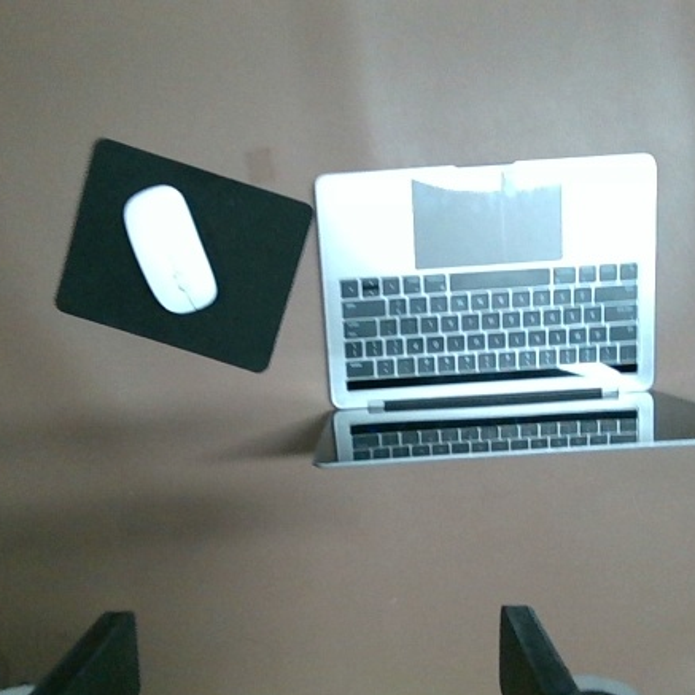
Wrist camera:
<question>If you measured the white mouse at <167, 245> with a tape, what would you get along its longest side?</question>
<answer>111 millimeters</answer>
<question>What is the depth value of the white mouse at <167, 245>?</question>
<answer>540 millimeters</answer>
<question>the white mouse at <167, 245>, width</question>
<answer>56 millimeters</answer>
